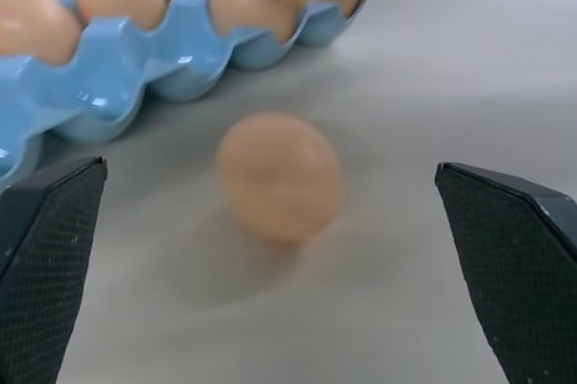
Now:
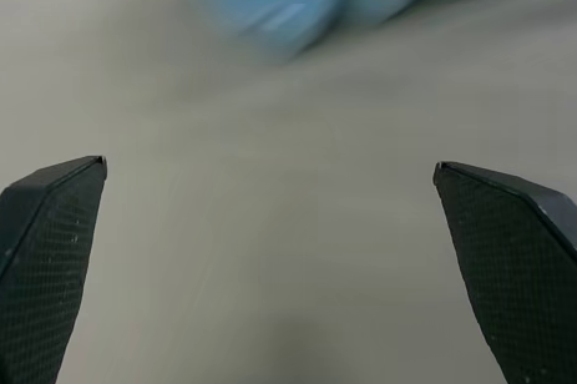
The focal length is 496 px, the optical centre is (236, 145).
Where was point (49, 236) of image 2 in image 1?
on the gripper
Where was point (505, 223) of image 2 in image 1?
on the gripper
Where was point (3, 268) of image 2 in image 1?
on the gripper
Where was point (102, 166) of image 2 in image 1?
on the gripper
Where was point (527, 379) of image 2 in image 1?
on the gripper
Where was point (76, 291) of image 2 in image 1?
on the gripper
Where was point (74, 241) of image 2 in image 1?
on the gripper
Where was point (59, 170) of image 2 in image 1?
on the gripper
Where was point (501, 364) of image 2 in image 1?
on the gripper
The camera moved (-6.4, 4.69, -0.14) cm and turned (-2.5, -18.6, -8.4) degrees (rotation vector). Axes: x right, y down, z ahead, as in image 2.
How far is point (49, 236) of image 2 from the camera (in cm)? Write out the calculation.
In image 1: it moves with the camera, so can't triangulate
Depth by eye ≈ 7.2 cm
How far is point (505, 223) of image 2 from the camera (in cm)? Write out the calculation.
In image 1: it moves with the camera, so can't triangulate
Depth by eye ≈ 7.8 cm
